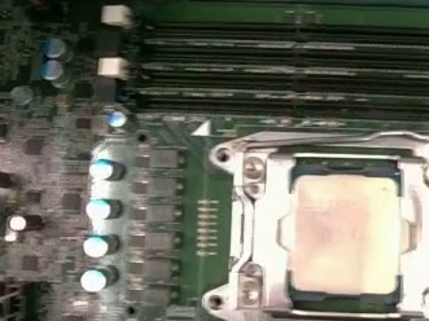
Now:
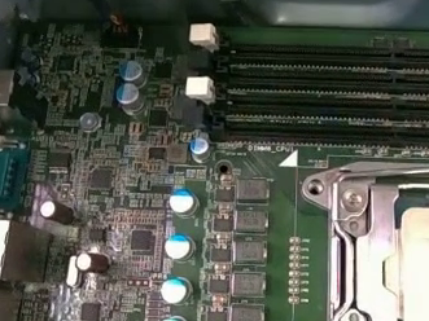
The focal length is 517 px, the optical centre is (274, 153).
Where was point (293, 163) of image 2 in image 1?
[204, 133]
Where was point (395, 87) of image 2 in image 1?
[300, 61]
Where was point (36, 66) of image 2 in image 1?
out of view
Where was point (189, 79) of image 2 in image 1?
[103, 60]
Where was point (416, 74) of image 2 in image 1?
[320, 49]
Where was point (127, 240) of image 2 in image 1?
[59, 201]
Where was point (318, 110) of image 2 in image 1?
[227, 84]
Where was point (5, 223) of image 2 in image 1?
out of view
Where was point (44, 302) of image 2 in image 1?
out of view
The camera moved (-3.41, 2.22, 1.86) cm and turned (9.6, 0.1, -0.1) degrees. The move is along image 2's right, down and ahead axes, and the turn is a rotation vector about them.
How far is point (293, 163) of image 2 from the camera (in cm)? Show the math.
Same point in image 1: (204, 133)
Lens distortion: small
With the camera's turn undone = (204, 133) rotated by (-9.6, -0.1, 0.1) degrees = (203, 220)
Disparity in x = 203 - 293 = -90 px
Pixels from centre = 203 - 274 = -71 px
Depth = (focal length * move right - pixels from centre * move ahead) / disparity = (517 * (-3.41) - (-71) * 1.86) / (-90) = (-1762.97 - (-132.06)) / (-90) = -1630.91 / (-90) = 18.1 cm
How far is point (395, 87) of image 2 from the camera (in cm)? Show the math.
Same point in image 1: (300, 61)
Lens distortion: small
With the camera's turn undone = (300, 61) rotated by (-9.6, -0.1, 0.1) degrees = (299, 149)
Disparity in x = 299 - 395 = -96 px
Pixels from centre = 299 - 274 = 25 px
Depth = (focal length * move right - pixels from centre * move ahead) / disparity = (517 * (-3.41) - 25 * 1.86) / (-96) = (-1762.97 - 46.5) / (-96) = -1809.47 / (-96) = 18.8 cm
